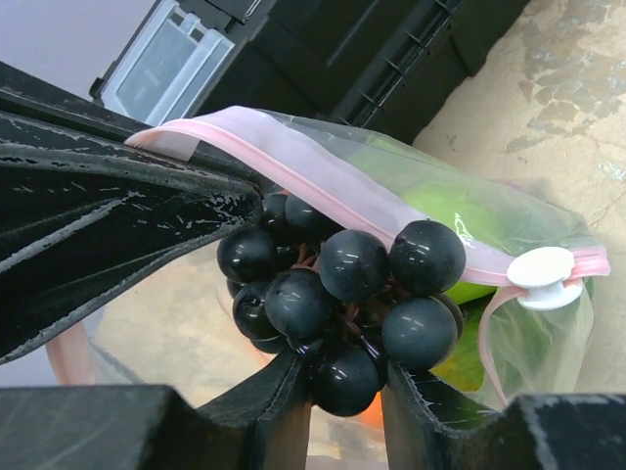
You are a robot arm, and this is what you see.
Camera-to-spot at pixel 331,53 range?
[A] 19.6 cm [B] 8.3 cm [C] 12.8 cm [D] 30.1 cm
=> [D] 30.1 cm
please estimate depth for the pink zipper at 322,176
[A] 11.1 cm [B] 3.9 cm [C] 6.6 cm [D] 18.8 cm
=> [A] 11.1 cm
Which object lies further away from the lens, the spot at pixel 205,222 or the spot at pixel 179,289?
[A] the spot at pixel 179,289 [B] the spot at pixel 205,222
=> [A] the spot at pixel 179,289
